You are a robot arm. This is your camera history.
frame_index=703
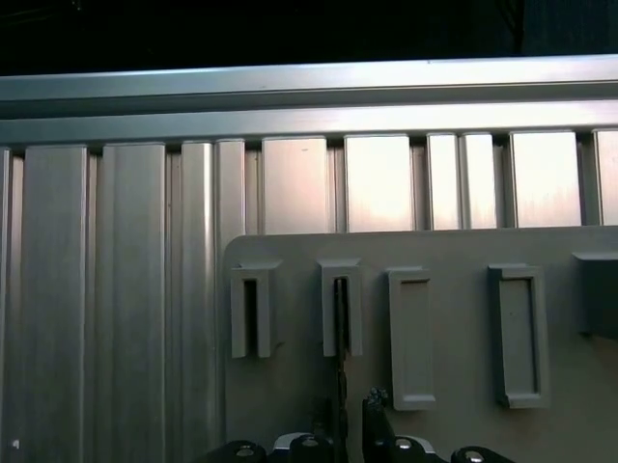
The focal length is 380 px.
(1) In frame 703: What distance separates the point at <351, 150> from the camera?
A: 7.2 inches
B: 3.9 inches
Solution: A: 7.2 inches
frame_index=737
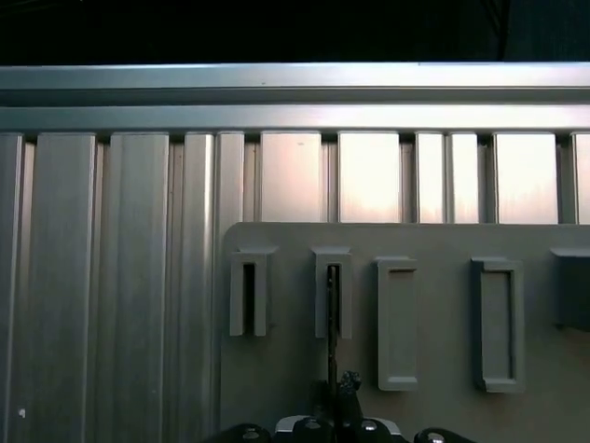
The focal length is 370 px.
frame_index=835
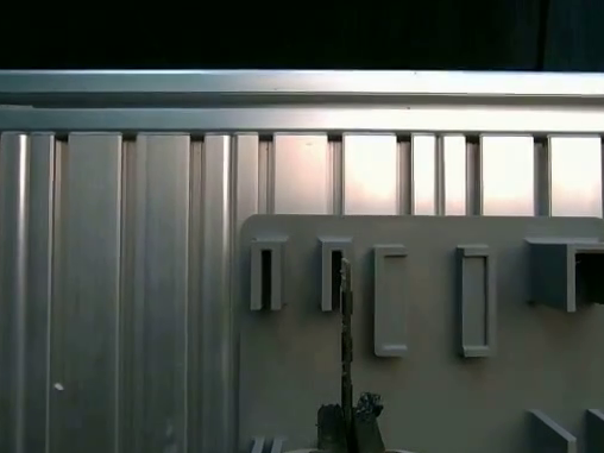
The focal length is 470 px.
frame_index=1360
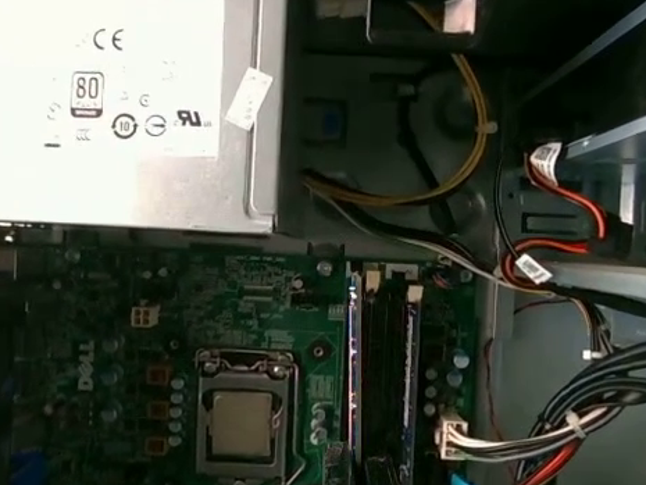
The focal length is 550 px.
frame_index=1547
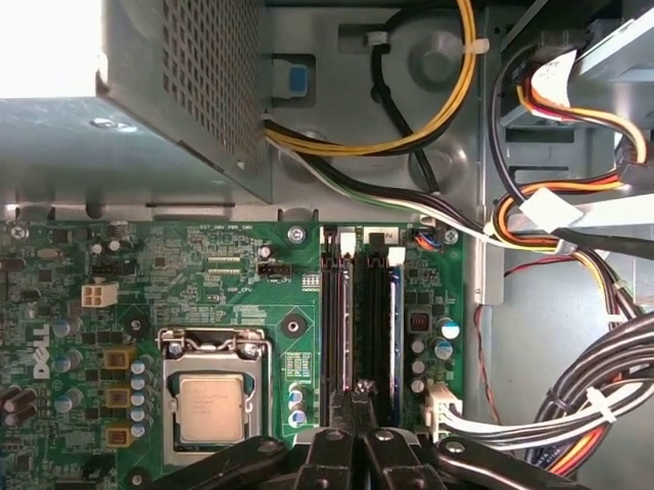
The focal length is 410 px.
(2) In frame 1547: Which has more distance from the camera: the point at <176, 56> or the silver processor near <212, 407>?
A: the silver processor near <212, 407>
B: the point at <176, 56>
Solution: A: the silver processor near <212, 407>
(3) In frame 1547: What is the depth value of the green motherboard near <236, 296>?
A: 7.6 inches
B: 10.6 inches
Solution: A: 7.6 inches
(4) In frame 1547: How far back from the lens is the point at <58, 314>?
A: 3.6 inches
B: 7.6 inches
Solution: B: 7.6 inches
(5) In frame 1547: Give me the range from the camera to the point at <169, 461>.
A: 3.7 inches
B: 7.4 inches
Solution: B: 7.4 inches
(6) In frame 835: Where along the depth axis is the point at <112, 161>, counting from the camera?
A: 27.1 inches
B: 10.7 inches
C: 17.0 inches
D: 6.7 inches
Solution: B: 10.7 inches
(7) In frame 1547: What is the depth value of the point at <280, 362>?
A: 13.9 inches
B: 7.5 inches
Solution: B: 7.5 inches
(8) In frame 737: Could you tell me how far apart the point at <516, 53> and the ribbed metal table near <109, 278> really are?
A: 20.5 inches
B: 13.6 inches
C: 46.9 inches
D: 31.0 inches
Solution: C: 46.9 inches
